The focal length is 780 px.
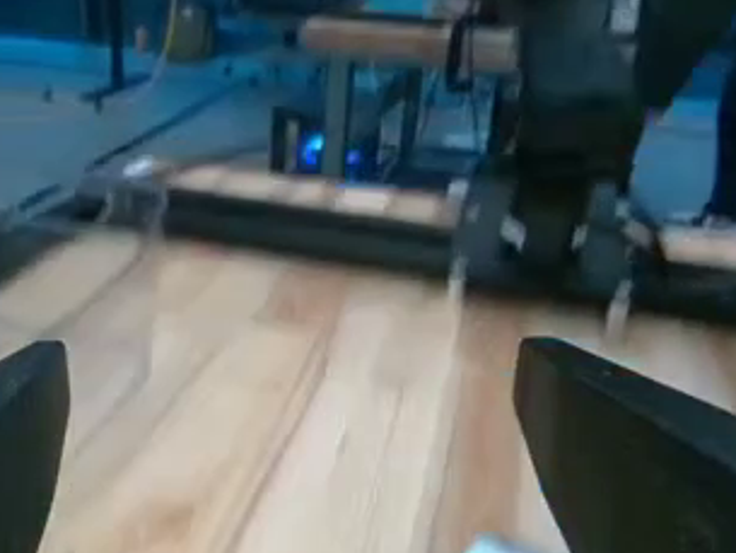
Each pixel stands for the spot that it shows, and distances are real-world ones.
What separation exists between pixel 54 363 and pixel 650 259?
562mm

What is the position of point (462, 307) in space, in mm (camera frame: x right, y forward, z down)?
(62, 563, 21)

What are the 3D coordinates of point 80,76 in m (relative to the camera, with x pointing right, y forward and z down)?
(-1.889, 4.871, -1.323)

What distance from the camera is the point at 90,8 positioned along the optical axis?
4.79 meters

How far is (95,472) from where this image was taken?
365 mm

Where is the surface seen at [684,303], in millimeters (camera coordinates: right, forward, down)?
(208, 568, 17)

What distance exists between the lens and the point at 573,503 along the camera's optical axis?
100 millimetres

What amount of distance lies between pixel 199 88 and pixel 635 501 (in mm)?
4969

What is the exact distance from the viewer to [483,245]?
1.957 feet

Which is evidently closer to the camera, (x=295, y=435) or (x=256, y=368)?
(x=295, y=435)

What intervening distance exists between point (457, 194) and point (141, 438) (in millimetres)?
424

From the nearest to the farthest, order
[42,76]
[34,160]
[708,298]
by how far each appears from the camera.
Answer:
[708,298], [34,160], [42,76]

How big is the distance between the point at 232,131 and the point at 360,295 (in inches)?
142.73

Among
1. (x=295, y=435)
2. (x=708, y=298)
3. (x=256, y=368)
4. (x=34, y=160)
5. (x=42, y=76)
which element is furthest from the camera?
(x=42, y=76)

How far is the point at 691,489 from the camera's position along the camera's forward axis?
0.264ft

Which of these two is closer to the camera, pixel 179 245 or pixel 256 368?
pixel 256 368

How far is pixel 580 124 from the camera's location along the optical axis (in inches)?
20.49

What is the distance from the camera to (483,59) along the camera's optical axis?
68.33 inches

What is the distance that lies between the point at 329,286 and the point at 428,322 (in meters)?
0.08

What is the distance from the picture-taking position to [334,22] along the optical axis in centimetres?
187.9

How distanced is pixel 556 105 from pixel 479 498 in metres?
0.26

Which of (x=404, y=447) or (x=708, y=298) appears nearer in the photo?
(x=404, y=447)

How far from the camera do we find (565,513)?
0.333 feet
